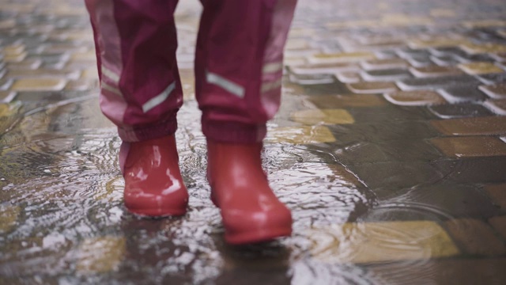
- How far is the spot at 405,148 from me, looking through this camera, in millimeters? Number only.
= 1393
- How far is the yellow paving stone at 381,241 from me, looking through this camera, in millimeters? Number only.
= 1085
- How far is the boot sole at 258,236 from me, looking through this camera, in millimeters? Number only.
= 1046
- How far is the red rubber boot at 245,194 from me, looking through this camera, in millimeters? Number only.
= 1087
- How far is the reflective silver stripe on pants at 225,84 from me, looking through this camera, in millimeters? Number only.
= 1071
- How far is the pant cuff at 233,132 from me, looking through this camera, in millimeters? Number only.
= 1102
